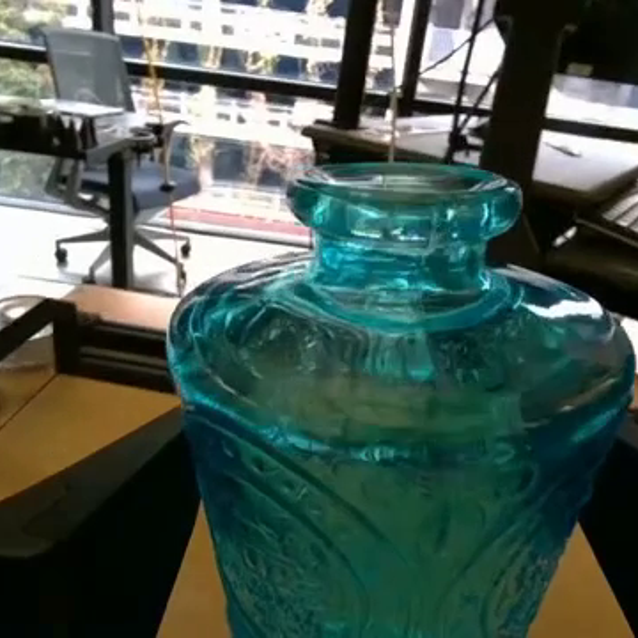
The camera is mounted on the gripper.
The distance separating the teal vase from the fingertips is 3.7 centimetres.
